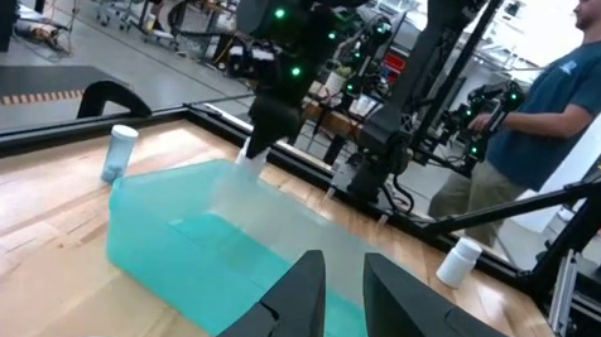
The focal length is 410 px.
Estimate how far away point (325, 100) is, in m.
1.797
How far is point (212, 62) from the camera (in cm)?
433.9
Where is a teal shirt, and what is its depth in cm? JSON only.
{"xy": [582, 80], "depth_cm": 150.0}
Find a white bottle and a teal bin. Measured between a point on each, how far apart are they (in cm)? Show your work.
White bottle: at (456, 266), depth ~ 61.9 cm
Teal bin: at (210, 232), depth ~ 46.1 cm
Gap in the image plane ~ 34.1 cm
Depth gap = 61.9 - 46.1 = 15.8 cm
Total distance = sqrt(gap in the image plane**2 + depth gap**2) = sqrt(34.1**2 + 15.8**2) = 37.6 cm
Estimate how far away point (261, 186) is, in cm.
48.7
